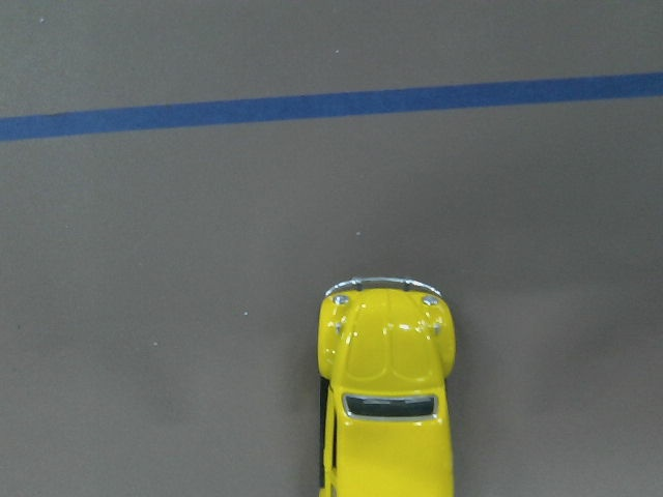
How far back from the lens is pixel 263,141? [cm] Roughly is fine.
20 cm

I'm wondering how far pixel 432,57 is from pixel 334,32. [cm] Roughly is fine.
4 cm

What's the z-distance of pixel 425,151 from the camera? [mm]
197 mm

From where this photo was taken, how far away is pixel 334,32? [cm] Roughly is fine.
20 cm

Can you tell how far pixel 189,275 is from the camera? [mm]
191 mm

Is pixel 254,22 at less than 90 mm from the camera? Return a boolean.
false

